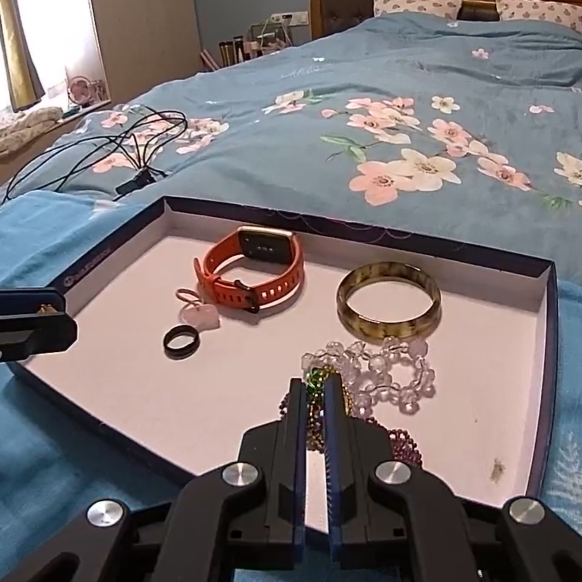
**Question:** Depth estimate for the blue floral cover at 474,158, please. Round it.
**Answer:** Roughly 23 in.

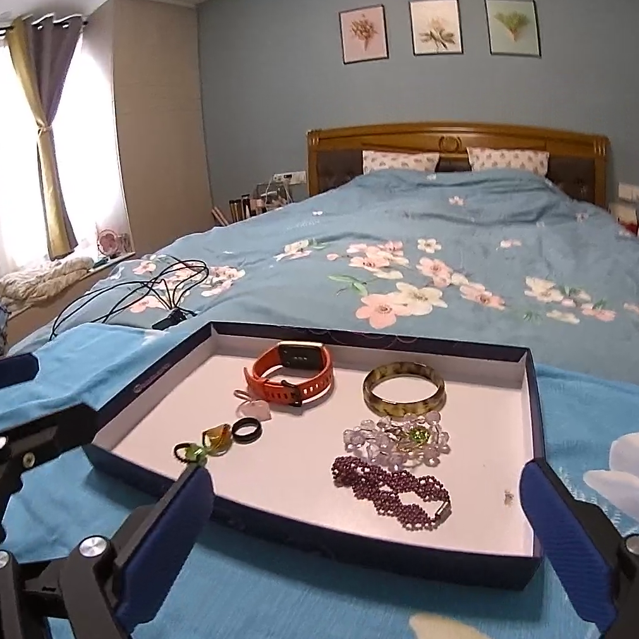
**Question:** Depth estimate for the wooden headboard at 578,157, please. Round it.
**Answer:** Roughly 65 in.

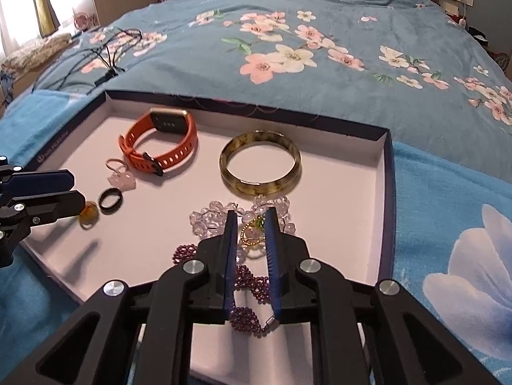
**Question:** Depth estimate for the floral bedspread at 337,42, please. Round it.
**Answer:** Roughly 24 in.

